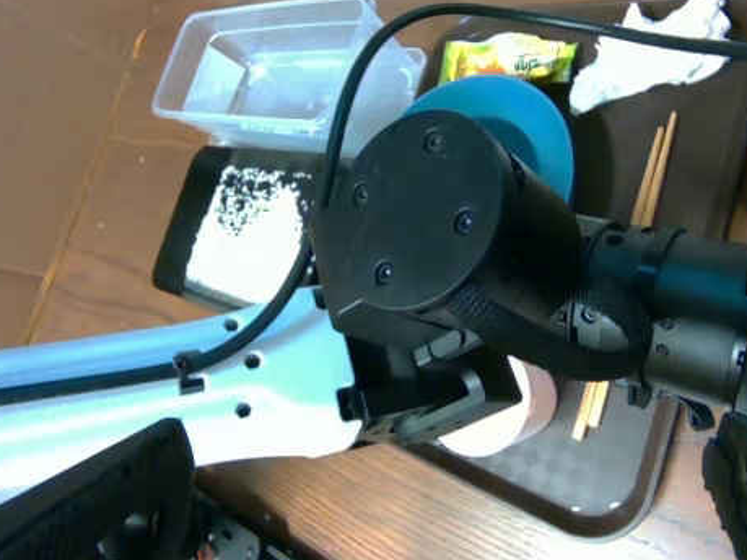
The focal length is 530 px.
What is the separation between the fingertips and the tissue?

About 0.391 m.

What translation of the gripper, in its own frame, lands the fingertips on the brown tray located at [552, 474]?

0.079 m to the right; 0.223 m down; 0.213 m forward.

